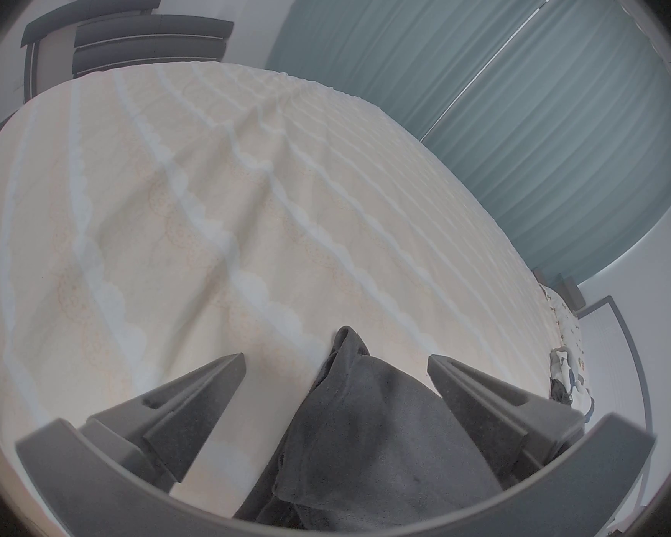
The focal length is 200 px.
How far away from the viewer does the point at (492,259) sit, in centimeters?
Estimated at 44.9 cm.
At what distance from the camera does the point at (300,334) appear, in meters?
Close to 0.117 m.
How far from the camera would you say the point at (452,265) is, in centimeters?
About 27.8 cm from the camera.
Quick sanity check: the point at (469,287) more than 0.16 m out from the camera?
yes
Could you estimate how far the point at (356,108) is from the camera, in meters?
Approximately 0.609 m.
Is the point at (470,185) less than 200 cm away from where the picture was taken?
yes
